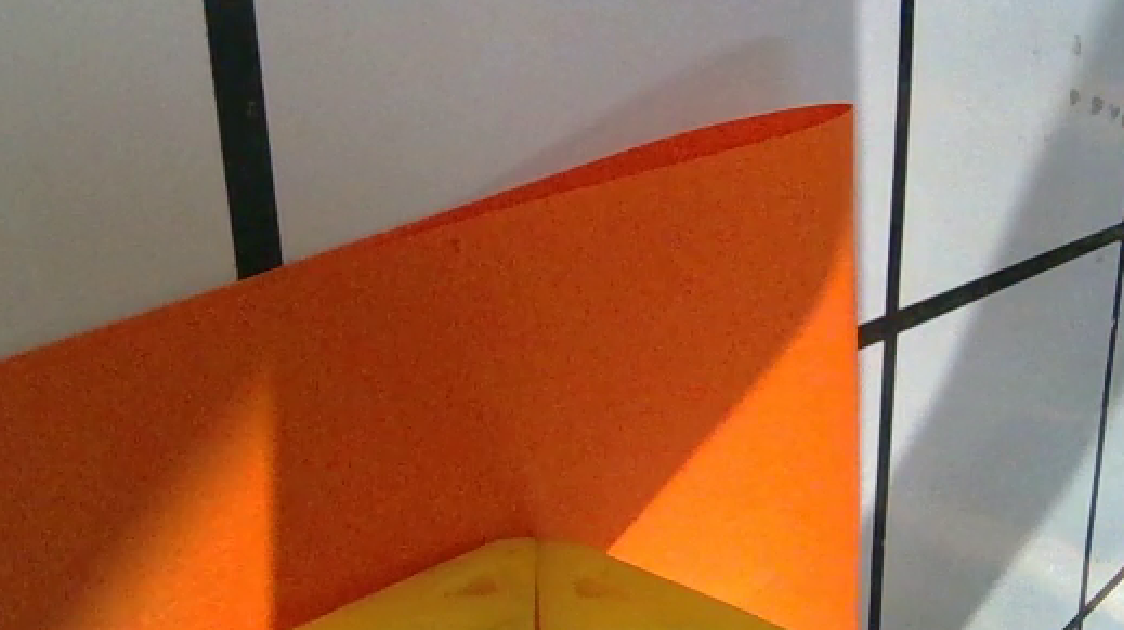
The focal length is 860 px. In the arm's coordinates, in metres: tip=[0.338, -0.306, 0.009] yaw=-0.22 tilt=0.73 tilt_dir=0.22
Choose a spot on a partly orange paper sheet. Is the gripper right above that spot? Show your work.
Partly orange paper sheet: pixel (605, 353)
Going straight down, the gripper lands at: (521, 583)
Offset right in the picture ≈ 0.008 m
Offset up in the picture ≈ 0.025 m
Picture right, in the arm's axes = (cos(yaw), sin(yaw)) = (cos(-0.22), sin(-0.22)) = (0.976, -0.218)
Picture up, in the arm's axes = (-sin(yaw), cos(yaw)) = (0.218, 0.976)
Move = offset right × picture right + offset up × picture up = 0.008 × (0.976, -0.218) + 0.025 × (0.218, 0.976) = (0.013, 0.023) m
Goal = tip + move = (0.338, -0.306) + (0.013, 0.023) = (0.351, -0.283) m
Distance to move = √(0.013² + 0.023²) = 0.026 m
Lined up (within 0.02 m)? 0.026 ≥ 0.02, so no
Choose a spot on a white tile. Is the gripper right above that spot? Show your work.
White tile: pixel (999, 377)
Going straight down, the gripper lands at: (521, 583)
Offset right in the picture ≈ 0.115 m
Offset up in the picture ≈ 0.002 m
Picture right, in the arm's axes = (cos(yaw), sin(yaw)) = (cos(-0.22), sin(-0.22)) = (0.976, -0.218)
Picture up, in the arm's axes = (-sin(yaw), cos(yaw)) = (0.218, 0.976)
Move = offset right × picture right + offset up × picture up = 0.115 × (0.976, -0.218) + 0.002 × (0.218, 0.976) = (0.113, -0.023) m
Goal = tip + move = (0.338, -0.306) + (0.113, -0.023) = (0.451, -0.329) m
Distance to move = √(0.113² + (-0.023)²) = 0.115 m
Lined up (within 0.02 m)? 0.115 ≥ 0.02, so no
